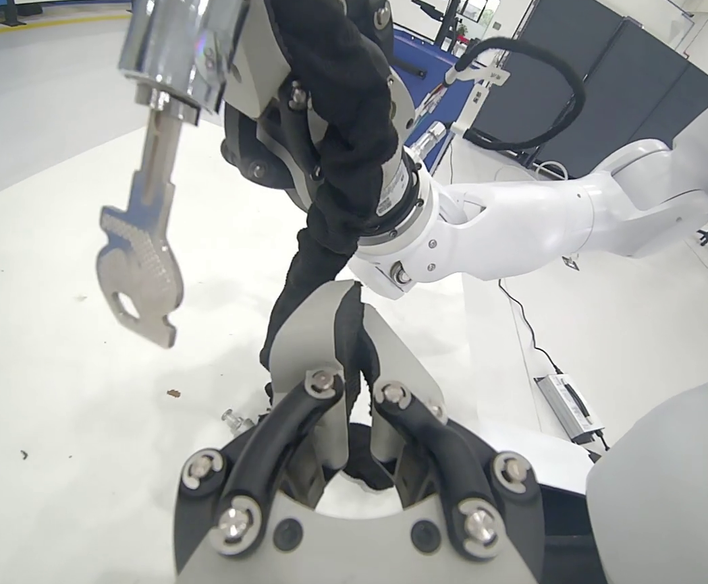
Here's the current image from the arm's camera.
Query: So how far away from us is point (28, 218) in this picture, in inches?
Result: 13.4 inches
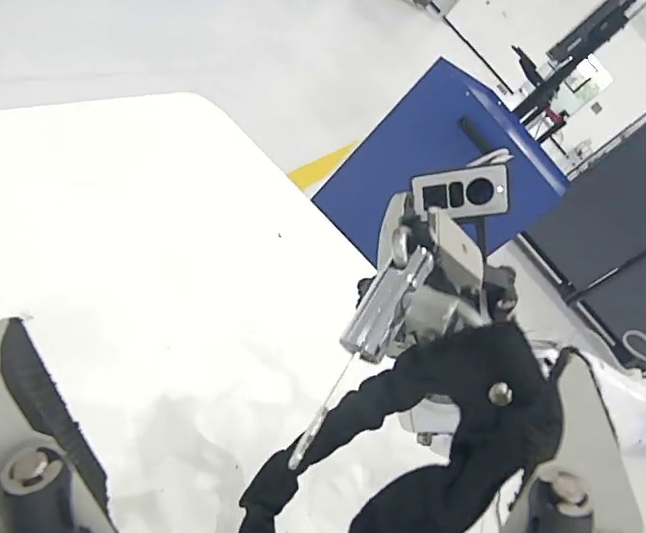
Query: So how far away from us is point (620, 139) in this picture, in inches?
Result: 146.2 inches
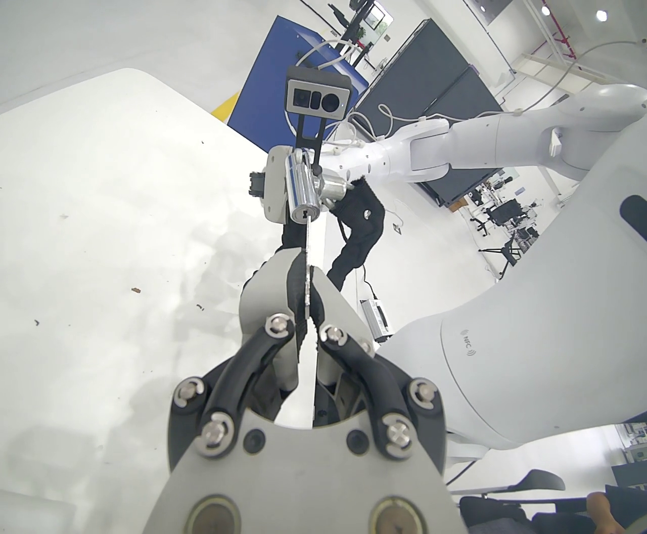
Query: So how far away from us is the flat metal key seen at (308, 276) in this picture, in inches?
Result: 4.9 inches
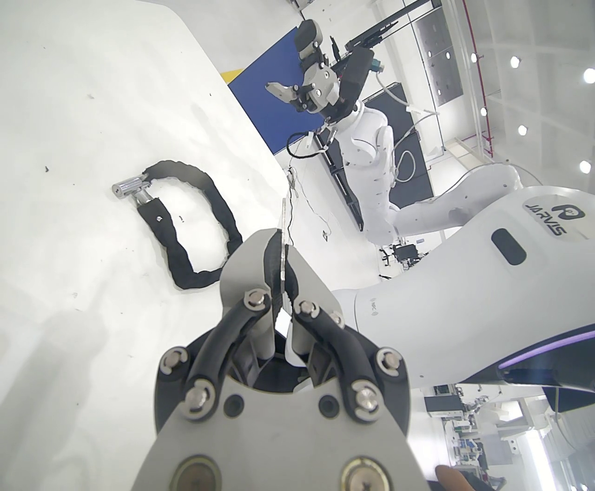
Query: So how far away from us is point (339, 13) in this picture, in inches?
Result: 170.8 inches
